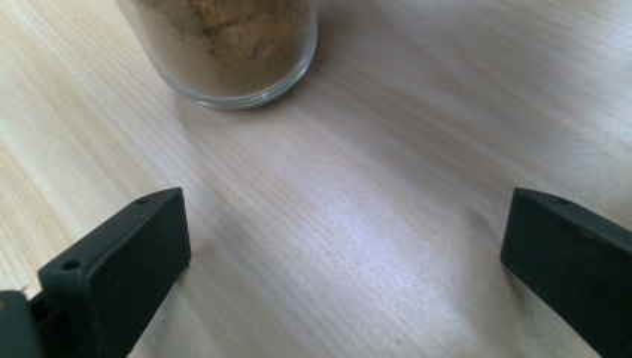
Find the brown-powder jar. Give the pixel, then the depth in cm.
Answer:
224,45, 12 centimetres
